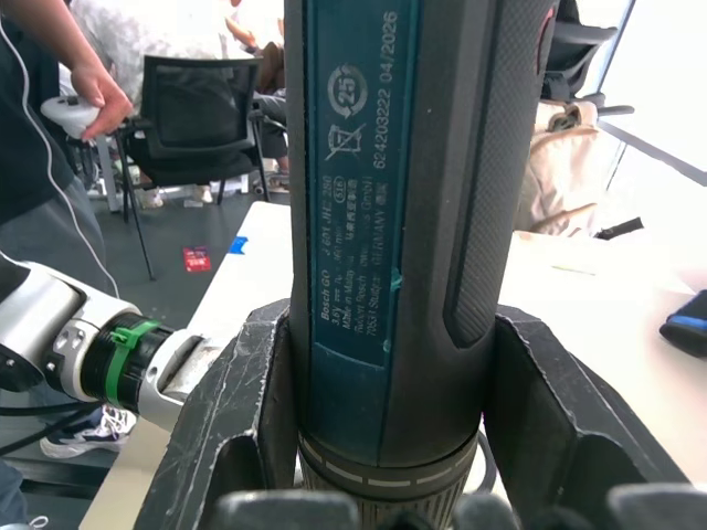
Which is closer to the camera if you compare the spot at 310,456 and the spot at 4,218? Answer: the spot at 310,456
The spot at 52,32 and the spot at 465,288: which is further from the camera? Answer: the spot at 52,32
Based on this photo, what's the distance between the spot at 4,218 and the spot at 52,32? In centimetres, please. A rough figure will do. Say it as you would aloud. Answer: twenty-seven centimetres
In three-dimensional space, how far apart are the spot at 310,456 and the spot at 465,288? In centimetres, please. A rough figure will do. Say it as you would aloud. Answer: four centimetres
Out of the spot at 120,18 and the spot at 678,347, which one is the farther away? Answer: the spot at 120,18
